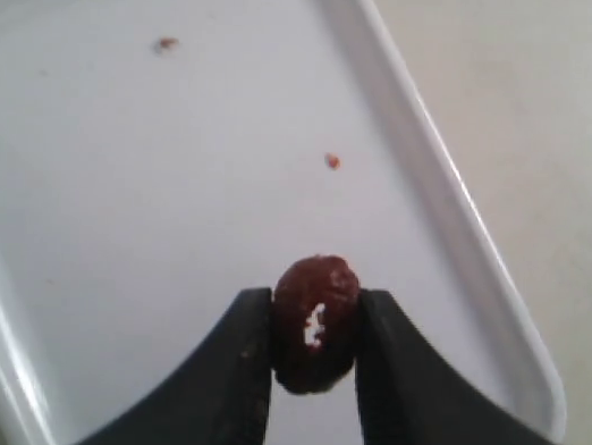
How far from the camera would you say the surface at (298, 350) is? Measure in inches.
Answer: 4.4
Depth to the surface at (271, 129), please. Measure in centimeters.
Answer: 22.4
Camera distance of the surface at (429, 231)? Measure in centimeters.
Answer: 23.1
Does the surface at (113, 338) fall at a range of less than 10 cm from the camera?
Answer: no
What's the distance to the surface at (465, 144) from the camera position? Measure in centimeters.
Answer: 23.6
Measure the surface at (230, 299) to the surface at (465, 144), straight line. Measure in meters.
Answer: 0.118
